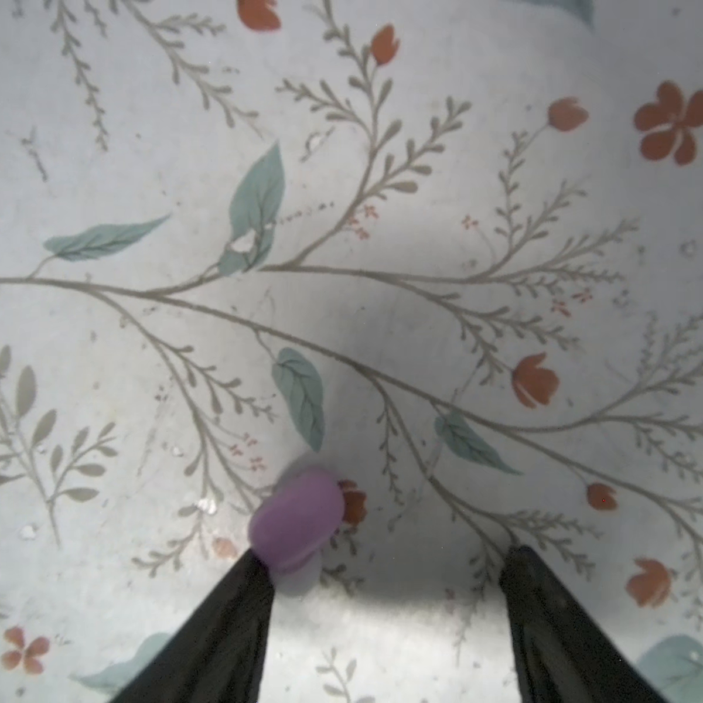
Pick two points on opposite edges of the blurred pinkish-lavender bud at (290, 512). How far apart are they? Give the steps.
Real size ≈ 1.6 cm
Opposite edges: (272, 494), (324, 546)
Apparent size = sqrt((324 - 272)^2 + (546 - 494)^2) = 74 px
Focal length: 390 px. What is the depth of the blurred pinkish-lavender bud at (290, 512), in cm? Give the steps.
Depth = focal length * real size / apparent size = 390 * 1.6 / 74 = 8.4 cm
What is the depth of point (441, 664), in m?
0.098
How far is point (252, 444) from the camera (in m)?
0.093
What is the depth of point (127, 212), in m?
0.088
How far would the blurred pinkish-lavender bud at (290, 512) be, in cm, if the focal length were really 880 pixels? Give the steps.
Depth = focal length * real size / apparent size = 880 * 1.6 / 74 = 19.0 cm
